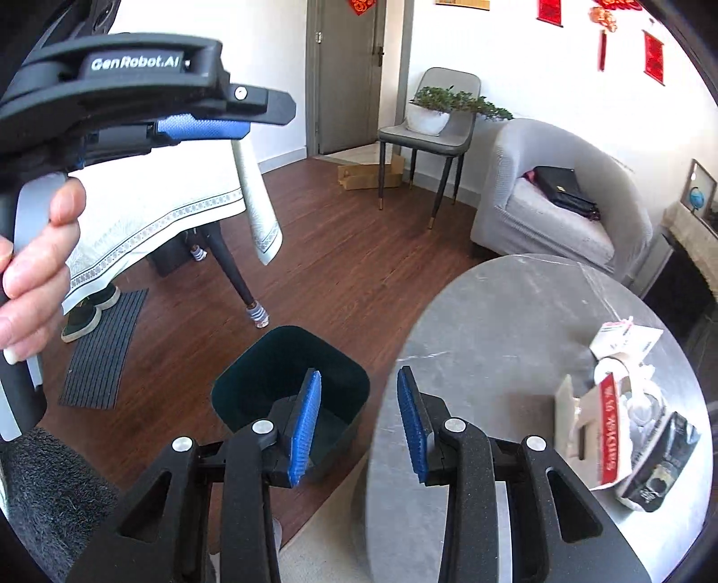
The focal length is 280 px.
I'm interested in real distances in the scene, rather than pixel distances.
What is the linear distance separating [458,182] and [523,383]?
1.535 m

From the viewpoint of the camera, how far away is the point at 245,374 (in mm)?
463

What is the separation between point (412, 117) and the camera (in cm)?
109.9

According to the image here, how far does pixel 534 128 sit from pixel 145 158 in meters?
1.438

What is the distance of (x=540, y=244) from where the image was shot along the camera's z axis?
84.4 centimetres

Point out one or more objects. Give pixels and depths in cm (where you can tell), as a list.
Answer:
- red-and-white carton (605,430)
- black packet (660,467)
- dark green trash bin (287,385): 61.2 cm
- round grey table (502,340): 19.5 cm

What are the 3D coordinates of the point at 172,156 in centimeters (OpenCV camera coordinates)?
(-31.6, -24.8, 34.1)

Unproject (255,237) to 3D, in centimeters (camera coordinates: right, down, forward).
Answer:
(-22.5, -14.3, 56.2)

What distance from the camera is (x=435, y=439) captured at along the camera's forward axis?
0.241ft

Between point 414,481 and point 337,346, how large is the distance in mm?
687

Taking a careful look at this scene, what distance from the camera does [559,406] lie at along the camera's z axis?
0.146m

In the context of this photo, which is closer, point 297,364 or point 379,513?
point 379,513

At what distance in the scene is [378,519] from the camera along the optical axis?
110 mm

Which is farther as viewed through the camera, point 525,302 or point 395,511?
point 525,302

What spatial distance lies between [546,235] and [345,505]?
104.3 cm

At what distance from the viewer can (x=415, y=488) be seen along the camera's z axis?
0.122m

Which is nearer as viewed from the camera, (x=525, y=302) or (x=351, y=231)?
(x=525, y=302)

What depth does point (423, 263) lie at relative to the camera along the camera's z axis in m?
1.105
